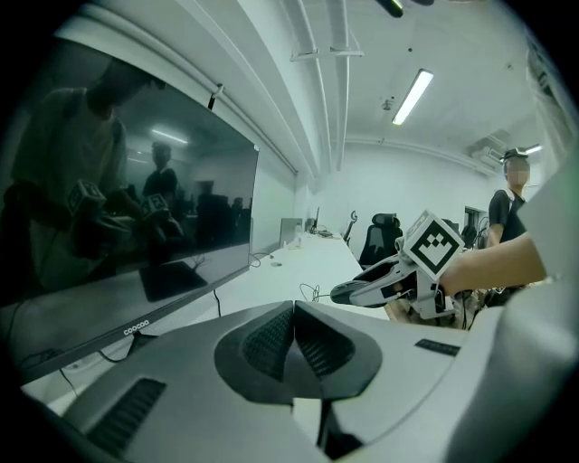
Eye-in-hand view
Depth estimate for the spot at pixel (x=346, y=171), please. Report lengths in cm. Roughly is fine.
Roughly 279 cm
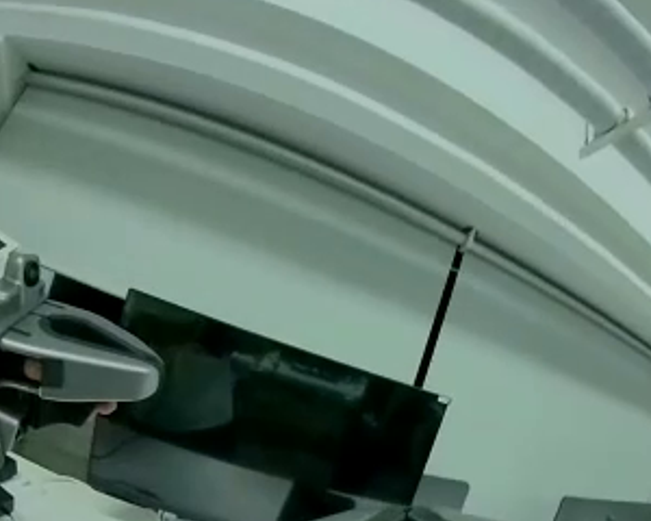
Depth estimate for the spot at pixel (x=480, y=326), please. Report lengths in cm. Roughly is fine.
Roughly 109 cm
